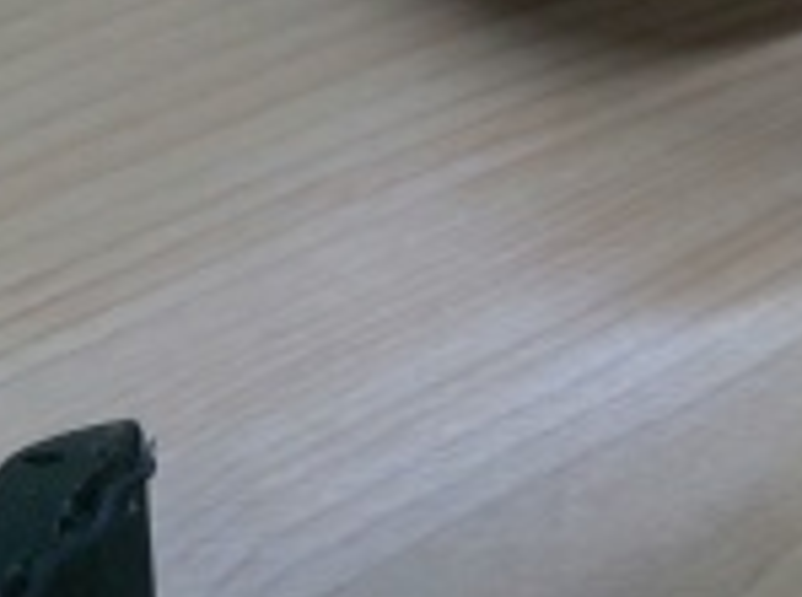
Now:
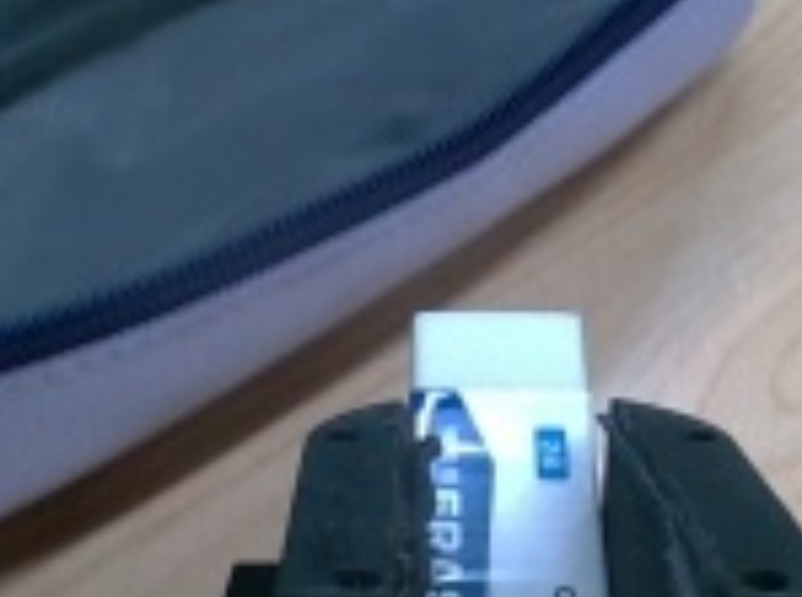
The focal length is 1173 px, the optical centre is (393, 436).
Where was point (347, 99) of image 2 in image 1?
out of view
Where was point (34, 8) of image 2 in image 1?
out of view
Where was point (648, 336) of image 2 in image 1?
out of view
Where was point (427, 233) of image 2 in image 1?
out of view
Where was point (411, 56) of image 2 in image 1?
out of view
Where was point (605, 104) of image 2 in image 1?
out of view
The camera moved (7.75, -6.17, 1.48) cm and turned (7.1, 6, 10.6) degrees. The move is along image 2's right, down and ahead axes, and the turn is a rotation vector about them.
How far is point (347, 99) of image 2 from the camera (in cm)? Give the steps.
In image 1: out of view, so can't triangulate
Depth by eye ≈ 22.1 cm
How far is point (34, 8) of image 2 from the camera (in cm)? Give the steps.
In image 1: out of view, so can't triangulate
Depth by eye ≈ 22.2 cm
